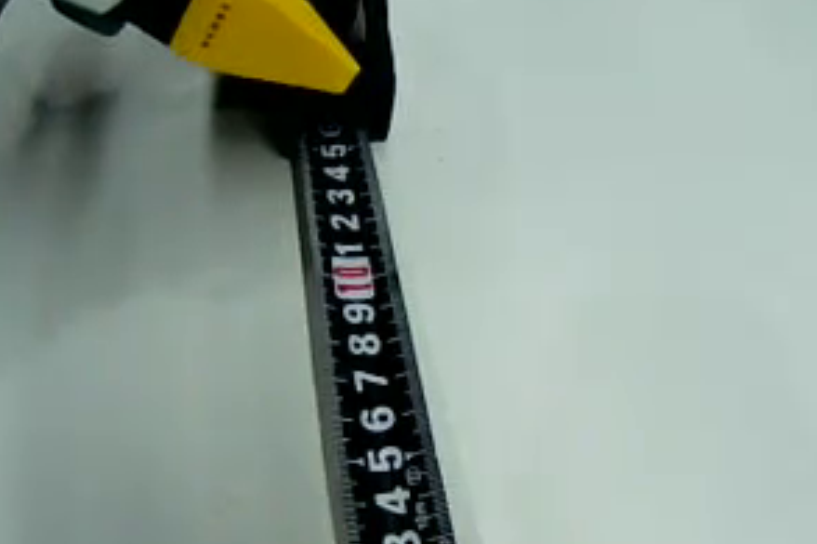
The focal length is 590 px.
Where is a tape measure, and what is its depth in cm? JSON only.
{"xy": [397, 537], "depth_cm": 11.9}
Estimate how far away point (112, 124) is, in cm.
20.2
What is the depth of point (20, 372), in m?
0.157
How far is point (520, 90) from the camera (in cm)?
19.9
